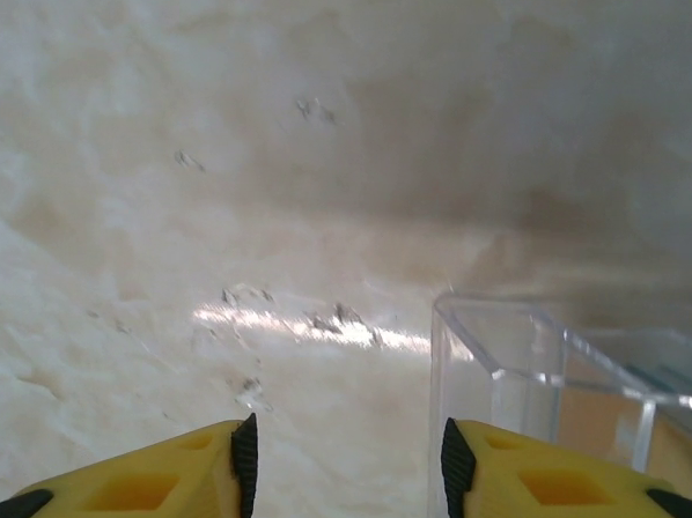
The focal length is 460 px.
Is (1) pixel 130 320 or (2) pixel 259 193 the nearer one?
(2) pixel 259 193

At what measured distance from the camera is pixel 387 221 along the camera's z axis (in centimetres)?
15.6

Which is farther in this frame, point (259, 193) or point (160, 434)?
point (160, 434)

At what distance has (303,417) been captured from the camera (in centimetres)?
18.5

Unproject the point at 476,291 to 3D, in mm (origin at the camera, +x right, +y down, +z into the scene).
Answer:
(44, 11, 155)

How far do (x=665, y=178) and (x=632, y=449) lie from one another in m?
0.091

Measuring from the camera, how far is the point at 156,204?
17.6 centimetres

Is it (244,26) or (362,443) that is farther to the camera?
(362,443)

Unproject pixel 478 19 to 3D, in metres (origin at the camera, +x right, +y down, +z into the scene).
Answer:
(0.039, -0.071, 0.134)

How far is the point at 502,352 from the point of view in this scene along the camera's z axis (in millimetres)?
158

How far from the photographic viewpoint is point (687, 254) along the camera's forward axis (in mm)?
137

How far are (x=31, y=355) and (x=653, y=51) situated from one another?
0.270 metres

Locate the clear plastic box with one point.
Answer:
(520, 356)

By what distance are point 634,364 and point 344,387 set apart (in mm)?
101

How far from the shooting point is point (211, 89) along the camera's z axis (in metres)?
0.159

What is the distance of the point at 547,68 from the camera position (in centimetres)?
13.3

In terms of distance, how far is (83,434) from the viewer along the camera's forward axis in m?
0.218

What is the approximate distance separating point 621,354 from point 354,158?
110mm
